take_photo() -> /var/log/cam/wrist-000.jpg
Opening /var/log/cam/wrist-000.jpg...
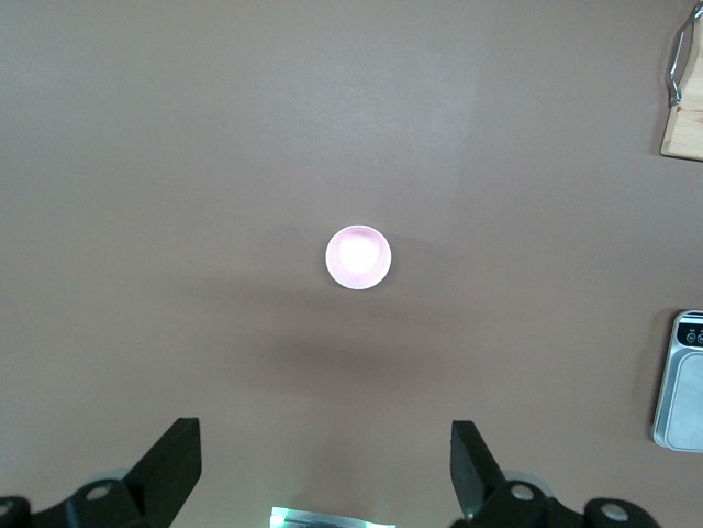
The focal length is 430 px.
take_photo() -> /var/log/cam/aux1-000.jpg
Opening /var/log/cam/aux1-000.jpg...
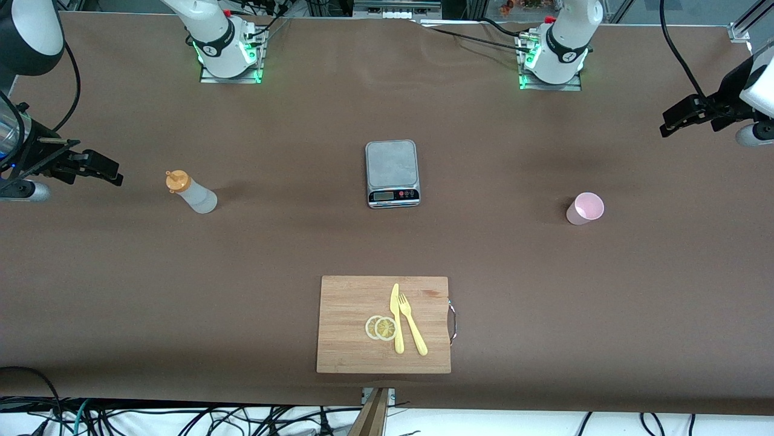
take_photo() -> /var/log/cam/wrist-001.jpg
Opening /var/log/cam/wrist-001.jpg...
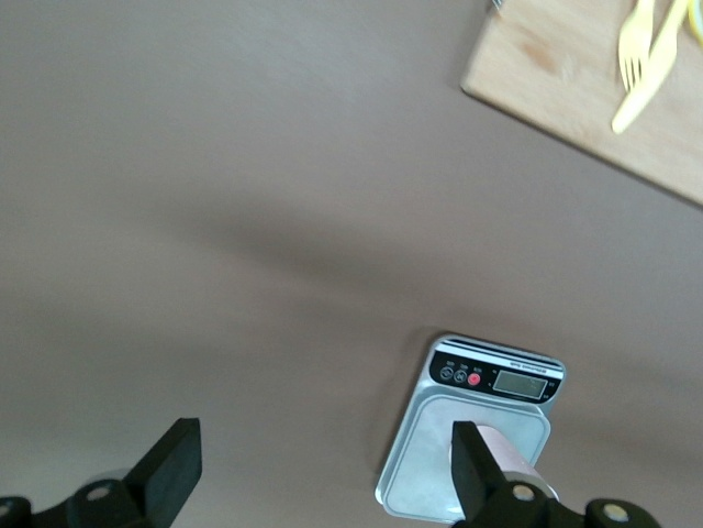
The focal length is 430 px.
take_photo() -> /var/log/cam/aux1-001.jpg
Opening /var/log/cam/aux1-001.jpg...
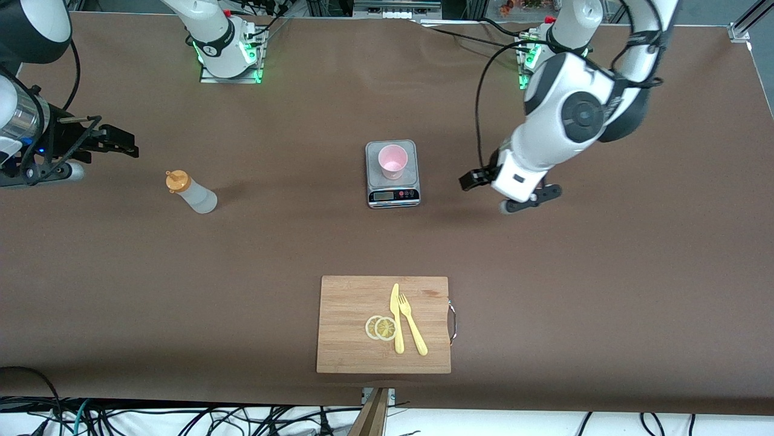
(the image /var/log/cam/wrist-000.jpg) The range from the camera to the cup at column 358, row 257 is 57.9 cm.
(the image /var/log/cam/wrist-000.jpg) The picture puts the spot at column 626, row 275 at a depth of 57.8 cm.
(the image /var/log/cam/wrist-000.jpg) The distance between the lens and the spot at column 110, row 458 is 64.9 cm.
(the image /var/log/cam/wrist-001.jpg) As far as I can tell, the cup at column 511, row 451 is 38.3 cm from the camera.
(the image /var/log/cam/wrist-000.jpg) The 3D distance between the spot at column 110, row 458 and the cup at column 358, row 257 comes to 49.4 cm.
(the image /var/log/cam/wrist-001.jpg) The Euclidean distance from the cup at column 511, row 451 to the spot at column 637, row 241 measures 23.2 cm.
